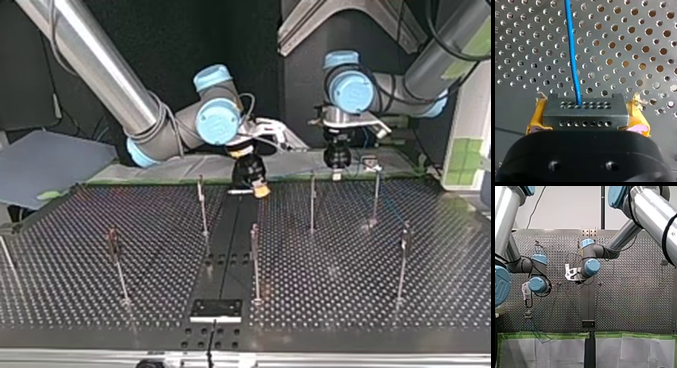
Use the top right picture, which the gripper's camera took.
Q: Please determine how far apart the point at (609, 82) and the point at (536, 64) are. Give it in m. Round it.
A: 0.10 metres.
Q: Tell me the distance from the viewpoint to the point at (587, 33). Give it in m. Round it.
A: 0.28 metres.
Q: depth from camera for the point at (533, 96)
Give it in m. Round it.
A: 0.31 metres.
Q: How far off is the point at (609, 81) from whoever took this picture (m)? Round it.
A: 0.28 metres.
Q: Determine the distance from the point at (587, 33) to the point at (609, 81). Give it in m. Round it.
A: 0.07 metres.
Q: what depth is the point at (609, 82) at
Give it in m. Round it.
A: 0.28 metres.
